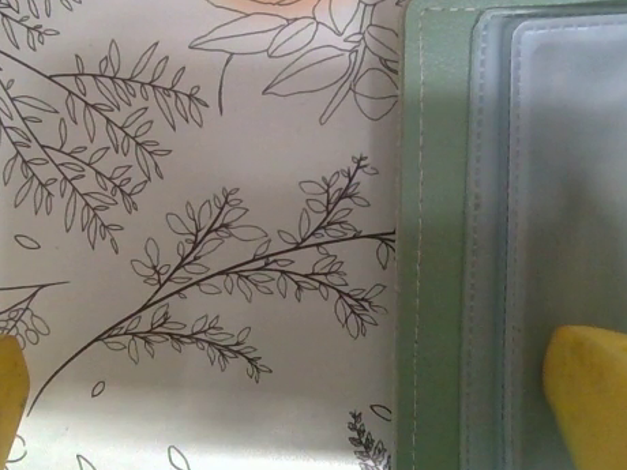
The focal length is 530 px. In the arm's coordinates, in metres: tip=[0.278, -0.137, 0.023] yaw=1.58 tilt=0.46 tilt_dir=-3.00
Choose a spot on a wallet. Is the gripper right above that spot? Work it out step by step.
Wallet: at (436, 244)
Where the gripper would land: (290, 334)
Gap right in the picture ≈ 0.027 m
Gap up in the picture ≈ 0.019 m
Picture right, in the arm's axes = (cos(yaw), sin(yaw)) = (cos(1.58), sin(1.58)) = (-0.009, 1.000)
Picture up, in the arm's axes = (-sin(yaw), cos(yaw)) = (-1.000, -0.009)
Move = gap right · picture right + gap up · picture up = 0.027 · (-0.009, 1.000) + 0.019 · (-1.000, -0.009) = (-0.019, 0.027) m
Goal = tip + move = (0.278, -0.137) + (-0.019, 0.027) = (0.259, -0.110) m
Distance to move = √((-0.019)² + 0.027²) = 0.033 m
Lined up (within 0.02 m)? 0.033 ≥ 0.02, so no
